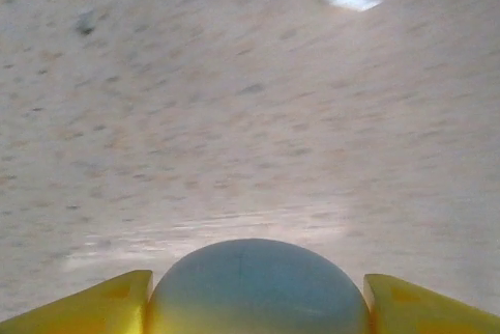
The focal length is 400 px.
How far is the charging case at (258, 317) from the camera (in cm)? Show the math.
Actual span: about 4.4 cm
Edge pixels: (149, 317), (369, 317)
Apparent span = 369 - 149 = 220 px
Distance from the camera = focal length * actual span / apparent span = 400 * 4.4 / 220 = 8.0 cm
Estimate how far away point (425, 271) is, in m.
0.234
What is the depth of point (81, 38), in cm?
15.5
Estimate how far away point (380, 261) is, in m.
0.223
